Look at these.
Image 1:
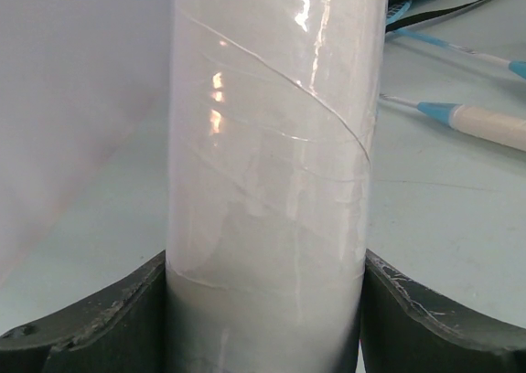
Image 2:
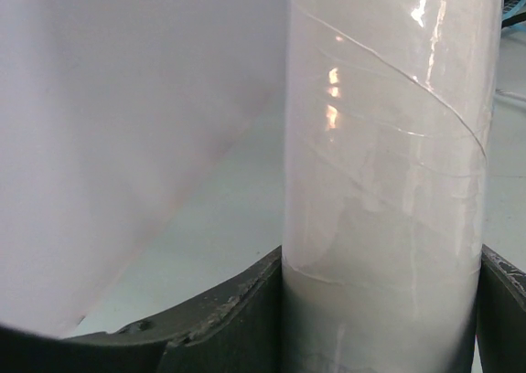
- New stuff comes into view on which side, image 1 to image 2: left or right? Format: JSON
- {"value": "left"}
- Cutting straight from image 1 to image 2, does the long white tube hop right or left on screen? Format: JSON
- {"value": "right"}
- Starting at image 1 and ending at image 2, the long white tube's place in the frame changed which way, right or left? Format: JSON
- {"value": "right"}
